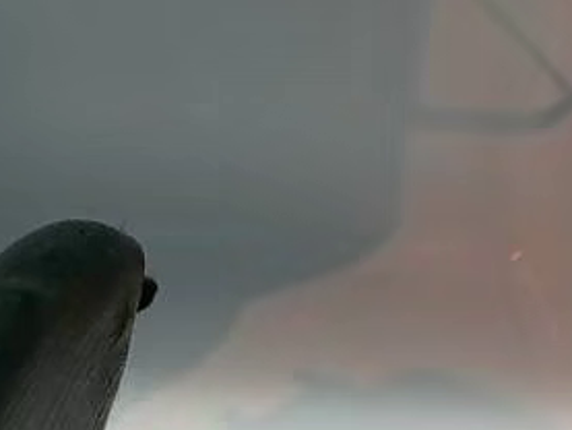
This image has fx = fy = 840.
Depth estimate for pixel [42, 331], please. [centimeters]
It's roughly 7.4 centimeters from the lens.
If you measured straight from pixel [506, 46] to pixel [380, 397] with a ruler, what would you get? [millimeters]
The distance is about 128 millimeters.
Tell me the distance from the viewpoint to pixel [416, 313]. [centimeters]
Around 31.2 centimeters.
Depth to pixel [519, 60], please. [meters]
I'd say 0.287 meters.
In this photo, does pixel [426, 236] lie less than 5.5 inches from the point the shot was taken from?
No.
